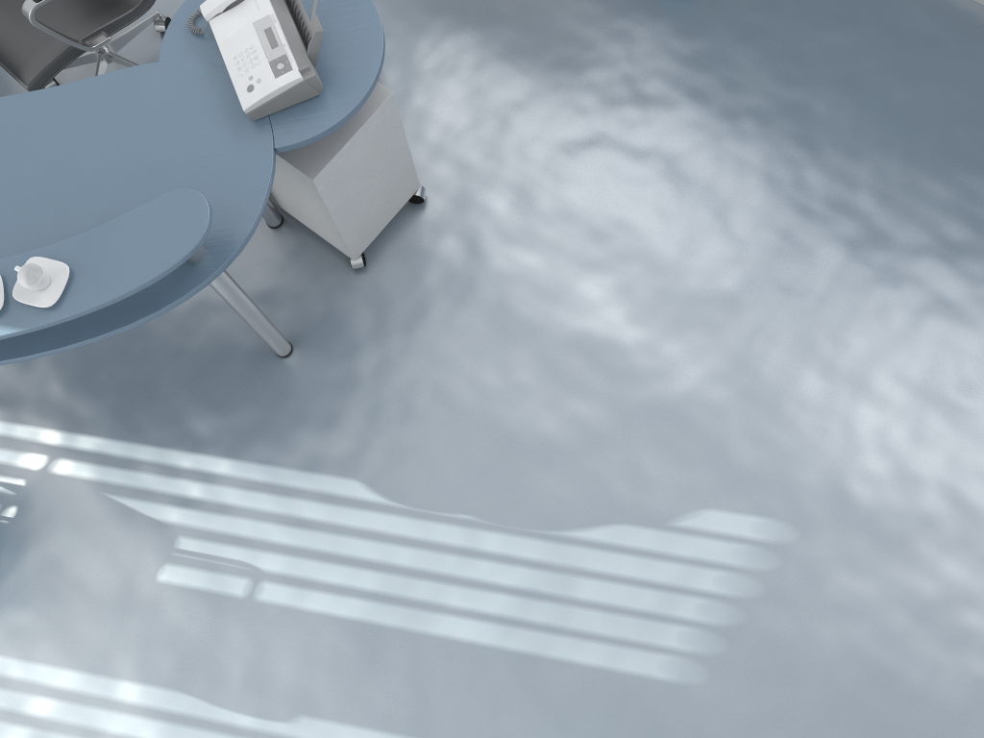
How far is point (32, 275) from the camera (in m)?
1.935
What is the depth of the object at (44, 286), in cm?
198.0
